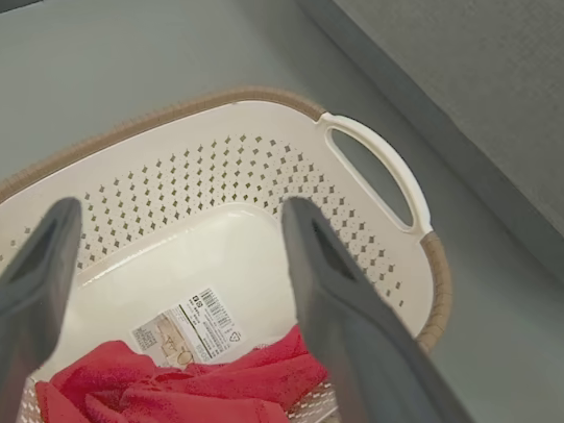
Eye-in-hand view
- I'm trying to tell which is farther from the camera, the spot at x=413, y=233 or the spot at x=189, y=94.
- The spot at x=189, y=94
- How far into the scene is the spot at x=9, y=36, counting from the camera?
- 0.535 m
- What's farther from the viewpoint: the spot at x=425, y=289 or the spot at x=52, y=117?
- The spot at x=52, y=117
